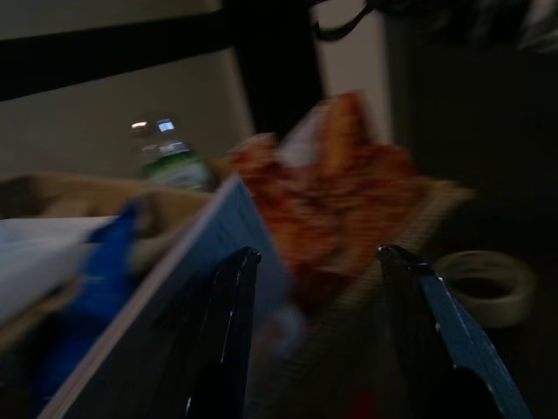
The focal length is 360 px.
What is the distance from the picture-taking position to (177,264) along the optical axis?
0.08 metres

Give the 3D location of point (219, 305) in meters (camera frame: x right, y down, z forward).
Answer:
(-0.013, 0.020, 0.074)

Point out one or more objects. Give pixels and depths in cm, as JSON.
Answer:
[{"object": "orange wrapper", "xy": [340, 183], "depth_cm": 20.8}]

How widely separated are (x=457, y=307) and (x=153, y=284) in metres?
0.07

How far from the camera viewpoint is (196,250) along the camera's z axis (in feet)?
0.29

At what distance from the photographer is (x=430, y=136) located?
0.86 meters

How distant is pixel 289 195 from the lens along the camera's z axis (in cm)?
19.8

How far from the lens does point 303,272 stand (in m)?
0.19

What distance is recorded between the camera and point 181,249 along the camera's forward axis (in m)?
0.09

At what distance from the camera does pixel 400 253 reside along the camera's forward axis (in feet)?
0.30

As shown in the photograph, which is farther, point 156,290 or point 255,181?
point 255,181

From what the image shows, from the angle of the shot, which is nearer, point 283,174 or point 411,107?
point 283,174

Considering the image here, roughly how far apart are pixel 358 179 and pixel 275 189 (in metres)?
0.05

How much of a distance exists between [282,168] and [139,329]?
0.14 metres

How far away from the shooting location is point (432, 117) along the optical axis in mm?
841

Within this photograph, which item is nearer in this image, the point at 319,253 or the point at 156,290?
the point at 156,290

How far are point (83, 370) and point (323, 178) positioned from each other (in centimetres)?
16.1

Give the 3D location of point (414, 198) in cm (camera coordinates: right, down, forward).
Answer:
(8.2, -0.6, 21.8)
